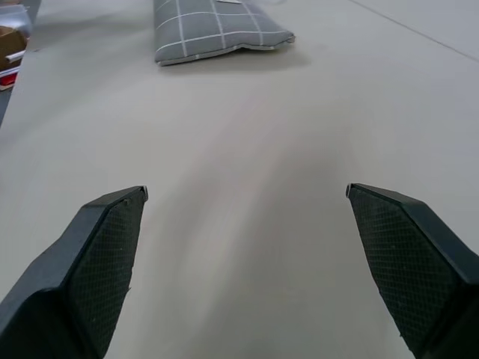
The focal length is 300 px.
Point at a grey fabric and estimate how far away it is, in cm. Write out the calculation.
Location: (193, 29)
Opposite edges: (155, 32), (286, 30)
Size in pixels = sqrt((286 - 155)**2 + (32 - 30)**2) = 131 px
Actual size ~ 12.0 cm
Depth = focal length * actual size / size in pixels = 300 * 12.0 / 131 = 27.5 cm
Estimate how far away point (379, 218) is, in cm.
8.2
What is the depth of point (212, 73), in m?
0.256
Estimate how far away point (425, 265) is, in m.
0.064
